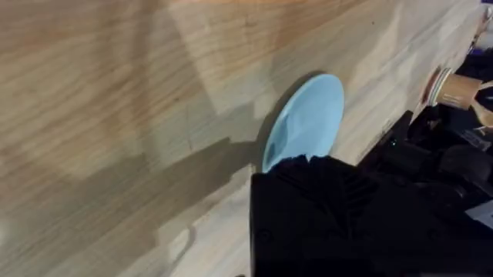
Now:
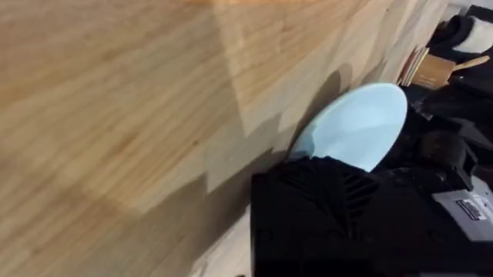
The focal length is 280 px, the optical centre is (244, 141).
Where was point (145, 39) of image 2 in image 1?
[132, 16]
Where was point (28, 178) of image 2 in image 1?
[62, 88]
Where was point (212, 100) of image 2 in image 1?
[187, 68]
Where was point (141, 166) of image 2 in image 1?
[133, 104]
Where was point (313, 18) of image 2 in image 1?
[277, 20]
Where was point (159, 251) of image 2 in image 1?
[151, 185]
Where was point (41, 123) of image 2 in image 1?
[70, 55]
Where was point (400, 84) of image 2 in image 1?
[425, 104]
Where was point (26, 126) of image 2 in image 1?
[63, 55]
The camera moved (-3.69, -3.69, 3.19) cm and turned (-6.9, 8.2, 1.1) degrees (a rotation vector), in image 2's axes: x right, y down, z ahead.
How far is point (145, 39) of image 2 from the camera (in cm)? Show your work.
In image 1: (132, 16)
Lens distortion: small
Without the rotation = (132, 16) rotated by (6.9, -8.2, -1.1) degrees = (69, -36)
Shift in x = 69 - 145 = -76 px
Pixels from centre = 69 - 244 = -175 px
Depth = (focal length * move right - pixels from centre * move ahead) / shift = (280 * (-3.69) - (-175) * 3.19) / (-76) = (-1033.2 - (-558.25)) / (-76) = -474.95 / (-76) = 6.2 cm
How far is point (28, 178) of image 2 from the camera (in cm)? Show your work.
In image 1: (62, 88)
Lens distortion: small
Without the rotation = (62, 88) rotated by (6.9, -8.2, -1.1) degrees = (-10, 48)
Shift in y = 48 - 178 = -130 px
Pixels from centre = 48 - 141 = -93 px
Depth = (focal length * move down - pixels from centre * move ahead) / shift = (280 * (-3.69) - (-93) * 3.19) / (-130) = (-1033.2 - (-296.67)) / (-130) = -736.53 / (-130) = 5.7 cm
